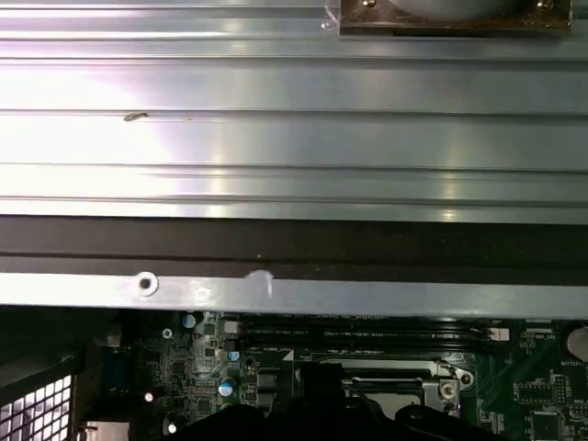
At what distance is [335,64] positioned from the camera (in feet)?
0.808

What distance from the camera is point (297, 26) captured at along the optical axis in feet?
0.810

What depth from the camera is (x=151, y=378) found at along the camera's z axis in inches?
8.48

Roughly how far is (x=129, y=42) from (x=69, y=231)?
8.82 inches

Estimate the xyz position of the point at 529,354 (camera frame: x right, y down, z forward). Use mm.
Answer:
(138, 76, 211)

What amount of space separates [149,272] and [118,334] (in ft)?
0.482

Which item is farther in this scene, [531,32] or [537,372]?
[531,32]

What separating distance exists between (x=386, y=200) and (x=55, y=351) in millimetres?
192

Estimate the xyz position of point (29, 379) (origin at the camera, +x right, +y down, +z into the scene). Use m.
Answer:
(-0.112, 0.065, 0.152)

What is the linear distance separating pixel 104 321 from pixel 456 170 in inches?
8.68

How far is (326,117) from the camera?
0.243 meters

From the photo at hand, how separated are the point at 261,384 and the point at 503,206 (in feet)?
0.614

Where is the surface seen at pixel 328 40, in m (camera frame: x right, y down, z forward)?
(0.023, -0.126, 0.247)

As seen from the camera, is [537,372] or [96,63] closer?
[537,372]

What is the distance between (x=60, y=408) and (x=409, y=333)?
0.186m

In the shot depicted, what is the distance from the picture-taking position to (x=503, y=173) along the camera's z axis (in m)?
0.233

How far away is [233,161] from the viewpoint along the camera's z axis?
240mm

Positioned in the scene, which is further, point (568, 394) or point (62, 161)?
point (62, 161)

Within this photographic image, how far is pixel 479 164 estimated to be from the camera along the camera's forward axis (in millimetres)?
235

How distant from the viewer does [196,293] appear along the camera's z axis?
0.072 meters

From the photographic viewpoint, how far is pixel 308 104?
244mm
